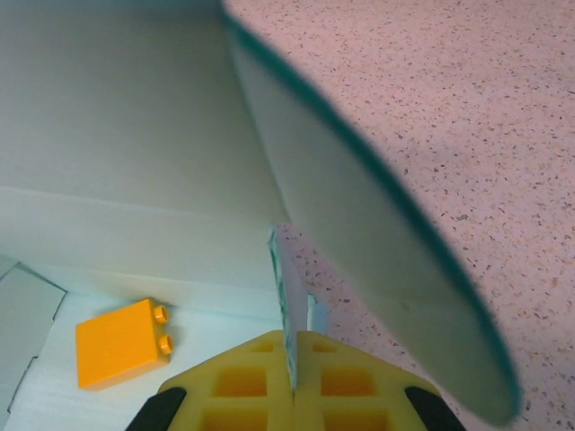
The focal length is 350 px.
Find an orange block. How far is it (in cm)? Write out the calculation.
Position in the image: (121, 342)
Edge pixels: (109, 312), (133, 377)
Size in pixels = √((133 − 109)² + (377 − 312)²) = 69 px
Actual size ≈ 3.3 cm
Depth = focal length × actual size ÷ size in pixels = 350 × 3.3 ÷ 69 = 16.7 cm
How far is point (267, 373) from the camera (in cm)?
7.0
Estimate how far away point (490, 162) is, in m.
0.240
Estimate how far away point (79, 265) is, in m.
0.156
